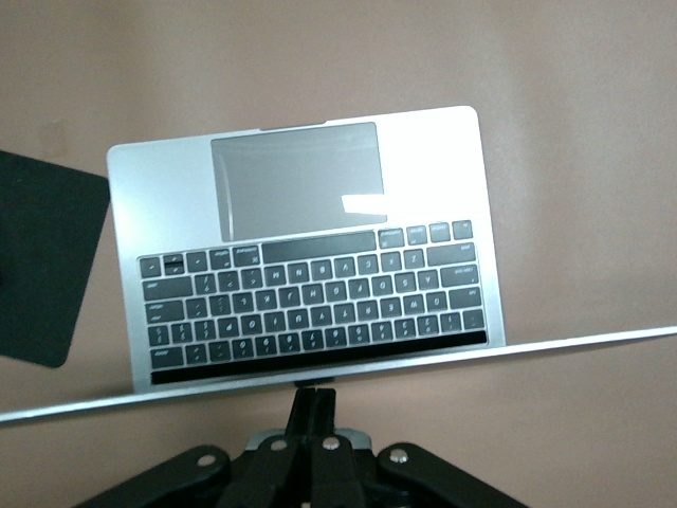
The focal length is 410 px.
Depth of the spot at (492, 467) from the viewer?
1. 0.707 m
2. 0.337 m
2

Depth of the spot at (560, 28) from the viewer?
1. 0.623 m
2. 0.347 m
3. 1.121 m
2

Depth of the spot at (292, 217) from the viewer?
1. 0.235 m
2. 0.332 m
2

Depth of the spot at (392, 50) from the viewer?
1. 0.237 m
2. 0.344 m
3. 0.163 m
2

Depth of the spot at (181, 357) from the viewer?
1. 0.672 m
2. 2.817 m
3. 1.376 m
4. 0.328 m
4

Depth of the spot at (19, 118) from the viewer?
1. 3.368 m
2. 1.562 m
3. 0.336 m
4. 0.725 m
3

Please report the distance between the lens and the spot at (414, 387).
1. 0.173 m
2. 0.655 m
3. 0.337 m
3

Say how far the spot at (181, 357) is from the spot at (560, 28).
1. 0.717 m
2. 0.143 m
3. 0.419 m
4. 0.245 m
3

